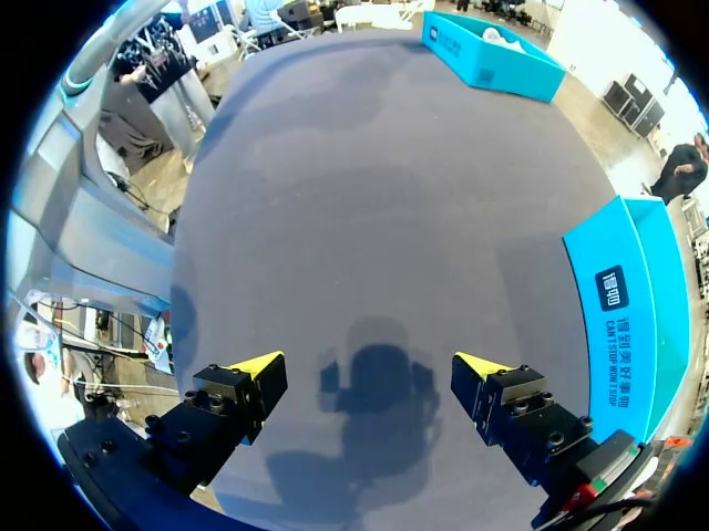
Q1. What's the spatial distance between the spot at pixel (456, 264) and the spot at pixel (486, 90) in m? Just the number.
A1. 0.485

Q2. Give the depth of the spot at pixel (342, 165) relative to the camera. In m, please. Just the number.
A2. 0.323

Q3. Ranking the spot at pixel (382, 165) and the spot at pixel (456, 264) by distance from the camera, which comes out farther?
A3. spot at pixel (382, 165)

